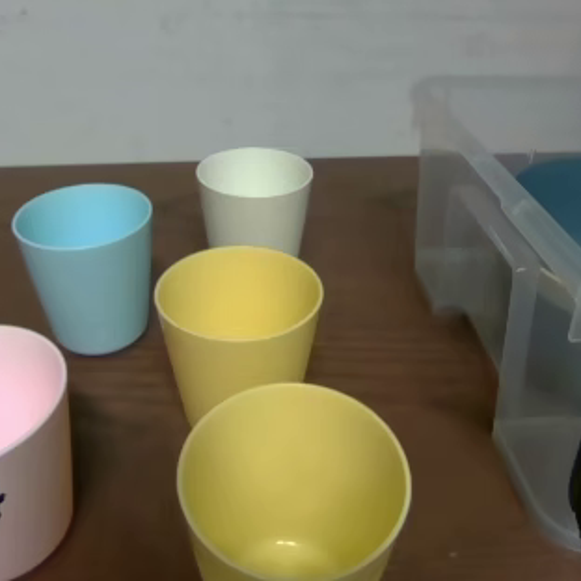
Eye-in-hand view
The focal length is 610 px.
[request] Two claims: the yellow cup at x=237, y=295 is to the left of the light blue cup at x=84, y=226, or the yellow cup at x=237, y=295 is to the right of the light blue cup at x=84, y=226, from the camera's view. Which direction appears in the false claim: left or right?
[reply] Left.
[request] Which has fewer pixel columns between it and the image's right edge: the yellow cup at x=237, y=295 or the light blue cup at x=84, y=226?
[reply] The yellow cup.
